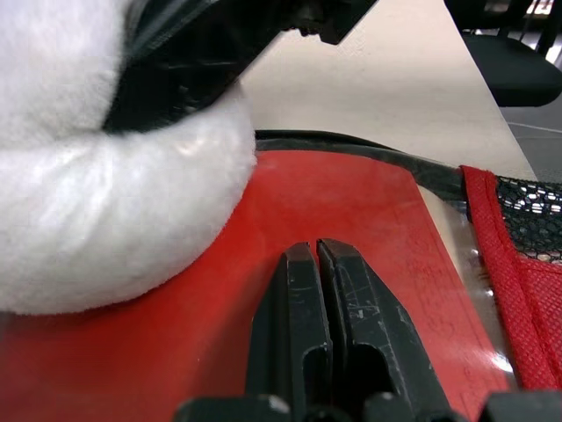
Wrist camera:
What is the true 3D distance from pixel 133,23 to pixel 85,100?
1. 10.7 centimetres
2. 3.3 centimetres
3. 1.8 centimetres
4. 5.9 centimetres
3.
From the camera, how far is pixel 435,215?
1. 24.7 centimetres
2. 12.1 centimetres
2.
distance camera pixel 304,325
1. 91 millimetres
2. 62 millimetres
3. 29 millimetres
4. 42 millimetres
2.
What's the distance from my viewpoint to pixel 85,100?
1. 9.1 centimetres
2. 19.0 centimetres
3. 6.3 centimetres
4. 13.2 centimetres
3.
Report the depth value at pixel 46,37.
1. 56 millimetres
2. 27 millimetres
1.
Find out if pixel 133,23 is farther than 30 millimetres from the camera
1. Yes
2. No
1.
